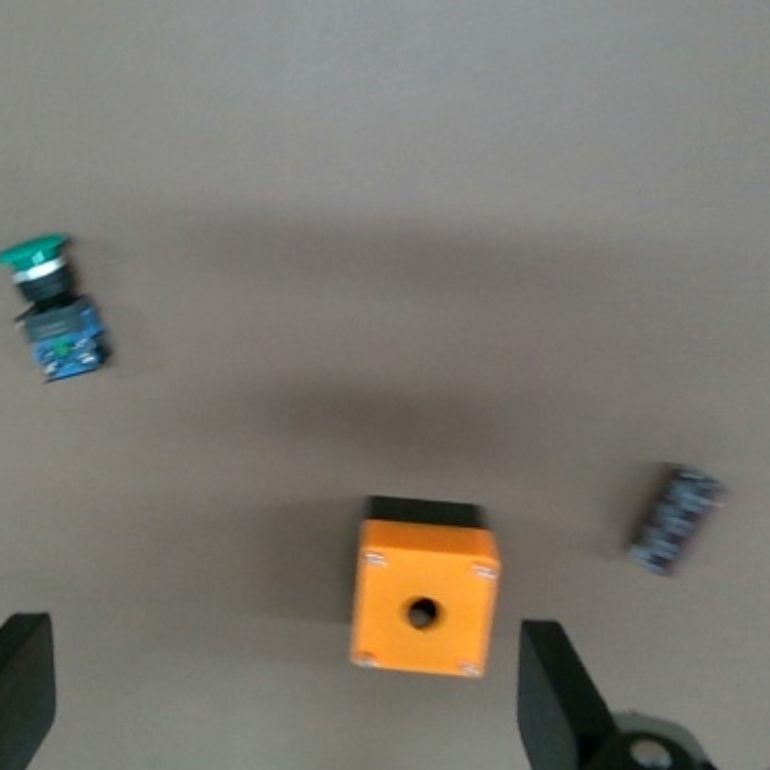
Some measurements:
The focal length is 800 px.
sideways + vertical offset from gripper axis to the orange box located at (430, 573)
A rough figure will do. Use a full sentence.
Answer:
The sideways and vertical offset from the gripper's axis to the orange box located at (430, 573) is 6 cm to the right and 10 cm down.
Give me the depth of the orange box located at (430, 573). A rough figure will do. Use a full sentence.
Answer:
The orange box lies at roughly 44 cm from the camera.
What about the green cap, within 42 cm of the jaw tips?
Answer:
Yes
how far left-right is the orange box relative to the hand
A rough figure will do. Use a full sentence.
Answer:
Centering the tool tip on the orange box calls for a sideways translation of 6 cm to the right.
